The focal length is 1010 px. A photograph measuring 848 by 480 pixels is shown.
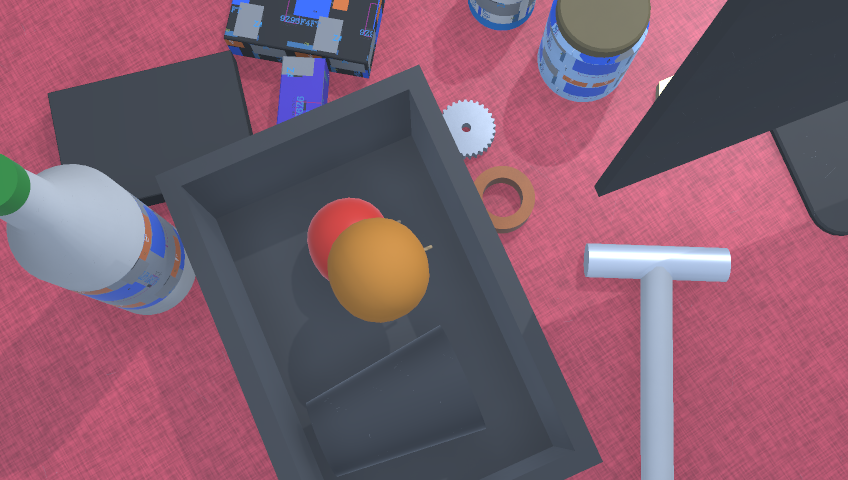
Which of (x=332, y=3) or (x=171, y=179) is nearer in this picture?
(x=171, y=179)

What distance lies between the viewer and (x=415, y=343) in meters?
0.735

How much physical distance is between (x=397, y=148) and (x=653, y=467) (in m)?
0.319

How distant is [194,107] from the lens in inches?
31.55

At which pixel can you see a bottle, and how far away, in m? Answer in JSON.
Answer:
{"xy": [93, 237], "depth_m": 0.598}

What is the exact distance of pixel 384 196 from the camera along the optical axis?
0.814m

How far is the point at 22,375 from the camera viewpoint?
2.600ft

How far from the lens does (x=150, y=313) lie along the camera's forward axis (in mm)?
793

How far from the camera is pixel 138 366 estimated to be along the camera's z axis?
794 mm

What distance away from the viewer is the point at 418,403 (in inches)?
27.84

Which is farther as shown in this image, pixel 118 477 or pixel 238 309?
pixel 118 477

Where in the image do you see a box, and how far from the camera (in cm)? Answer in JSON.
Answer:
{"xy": [151, 120], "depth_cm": 80.0}

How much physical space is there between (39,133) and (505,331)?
0.414m

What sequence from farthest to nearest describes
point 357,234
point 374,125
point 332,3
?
point 332,3, point 374,125, point 357,234

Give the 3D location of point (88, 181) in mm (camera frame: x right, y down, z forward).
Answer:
(-202, -35, 607)

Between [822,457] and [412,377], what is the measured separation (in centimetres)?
33.2

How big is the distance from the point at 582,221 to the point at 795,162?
0.178 metres

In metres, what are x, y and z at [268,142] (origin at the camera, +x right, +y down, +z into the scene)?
(-0.108, -0.068, 0.701)

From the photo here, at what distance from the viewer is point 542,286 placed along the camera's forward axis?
80.4 cm
